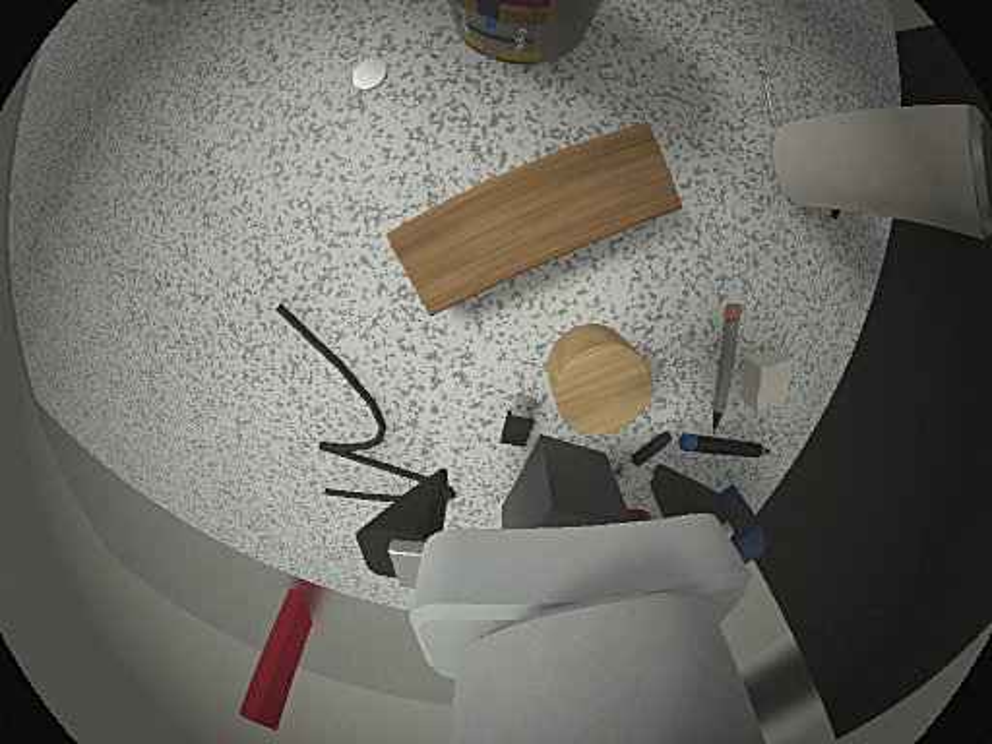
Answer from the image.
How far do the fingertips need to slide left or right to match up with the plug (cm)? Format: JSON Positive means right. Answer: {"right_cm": 6.7}
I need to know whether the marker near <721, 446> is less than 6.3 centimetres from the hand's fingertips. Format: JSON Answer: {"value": false}
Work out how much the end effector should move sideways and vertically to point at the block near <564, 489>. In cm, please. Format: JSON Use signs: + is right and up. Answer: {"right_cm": 0.8, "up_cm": -1.8}
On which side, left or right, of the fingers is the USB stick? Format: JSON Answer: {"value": "left"}
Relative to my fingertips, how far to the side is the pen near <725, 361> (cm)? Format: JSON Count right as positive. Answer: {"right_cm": 11.0}
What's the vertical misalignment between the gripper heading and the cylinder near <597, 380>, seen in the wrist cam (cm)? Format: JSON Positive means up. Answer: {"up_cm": 3.6}
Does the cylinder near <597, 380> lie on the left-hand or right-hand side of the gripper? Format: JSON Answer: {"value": "right"}
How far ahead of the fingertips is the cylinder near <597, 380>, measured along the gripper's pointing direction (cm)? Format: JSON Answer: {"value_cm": 2.6}
